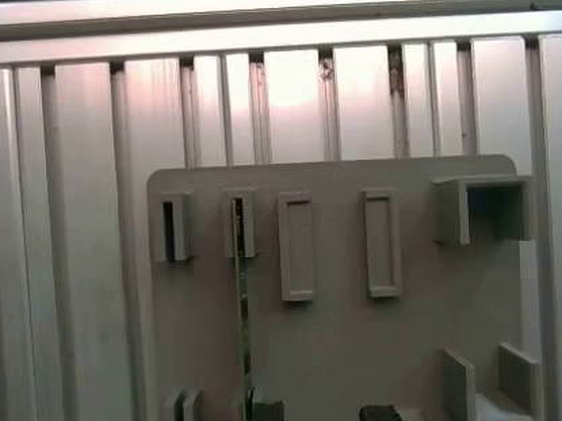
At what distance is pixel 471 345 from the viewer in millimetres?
297

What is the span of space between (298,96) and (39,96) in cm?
14.8

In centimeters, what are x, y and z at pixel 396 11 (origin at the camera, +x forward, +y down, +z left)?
(31.0, -11.5, -6.6)

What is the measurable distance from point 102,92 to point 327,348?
0.632 feet

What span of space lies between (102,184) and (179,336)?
96mm

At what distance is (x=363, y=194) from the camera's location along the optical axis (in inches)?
11.49

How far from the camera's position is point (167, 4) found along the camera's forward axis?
30.6cm

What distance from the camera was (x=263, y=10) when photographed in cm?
30.5

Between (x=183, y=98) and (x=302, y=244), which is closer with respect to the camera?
(x=302, y=244)

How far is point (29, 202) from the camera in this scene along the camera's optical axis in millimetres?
307

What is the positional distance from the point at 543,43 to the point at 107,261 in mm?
280

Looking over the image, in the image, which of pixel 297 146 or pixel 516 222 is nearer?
pixel 516 222

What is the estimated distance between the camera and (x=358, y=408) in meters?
0.30

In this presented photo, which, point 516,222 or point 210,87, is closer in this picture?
point 516,222

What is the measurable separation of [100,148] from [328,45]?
0.467ft

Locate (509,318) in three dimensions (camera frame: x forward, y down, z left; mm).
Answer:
(298, 61, -129)

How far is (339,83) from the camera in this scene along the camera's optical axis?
307 millimetres

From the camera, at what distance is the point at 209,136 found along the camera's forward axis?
30.7 cm

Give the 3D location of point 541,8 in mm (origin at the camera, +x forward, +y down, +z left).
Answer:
(310, -117, -151)

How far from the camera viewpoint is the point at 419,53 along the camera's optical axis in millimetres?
307

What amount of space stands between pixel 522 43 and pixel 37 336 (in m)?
0.33
